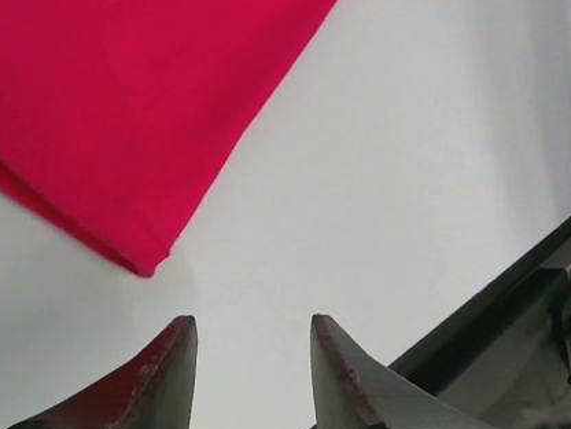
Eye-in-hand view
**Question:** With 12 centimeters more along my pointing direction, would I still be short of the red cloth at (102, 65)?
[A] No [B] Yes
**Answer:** A

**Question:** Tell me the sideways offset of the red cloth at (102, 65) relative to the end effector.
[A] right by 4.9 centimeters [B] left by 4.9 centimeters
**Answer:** B

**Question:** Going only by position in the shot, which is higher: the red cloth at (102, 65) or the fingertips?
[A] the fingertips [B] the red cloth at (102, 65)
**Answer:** B

